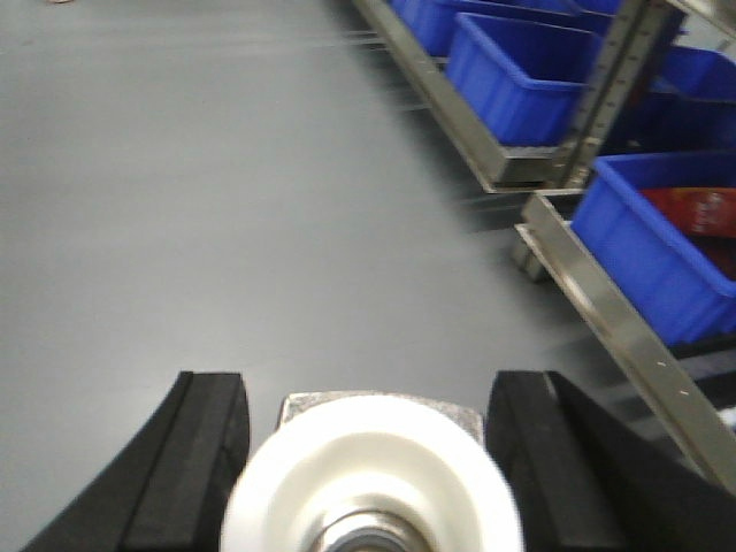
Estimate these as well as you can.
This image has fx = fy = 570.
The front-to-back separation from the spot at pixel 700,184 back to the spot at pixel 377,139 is 0.32 meters.
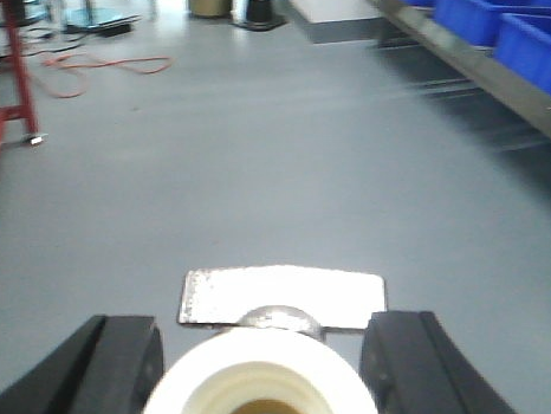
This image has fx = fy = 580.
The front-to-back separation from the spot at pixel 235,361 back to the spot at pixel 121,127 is 2.23 meters.
